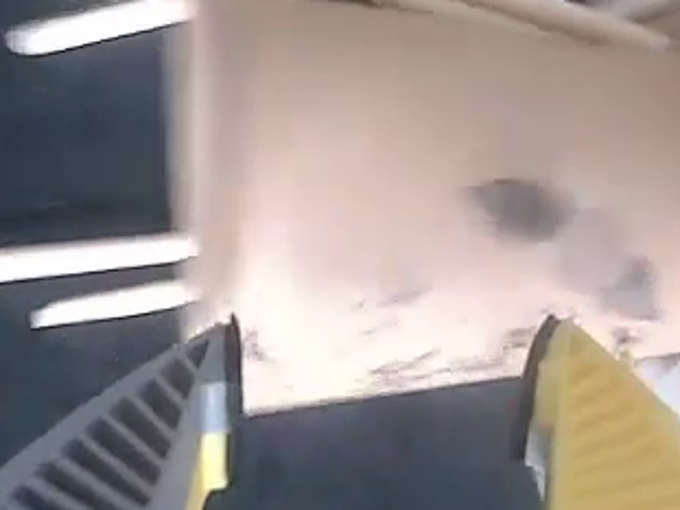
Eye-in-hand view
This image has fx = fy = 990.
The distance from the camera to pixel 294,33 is 14.9 cm.
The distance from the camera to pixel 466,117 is 15.0 cm.
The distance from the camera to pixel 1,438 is 24.3 cm.
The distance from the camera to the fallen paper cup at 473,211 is 15.0 cm.
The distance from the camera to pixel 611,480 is 10.2 cm.
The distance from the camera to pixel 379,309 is 15.3 cm.
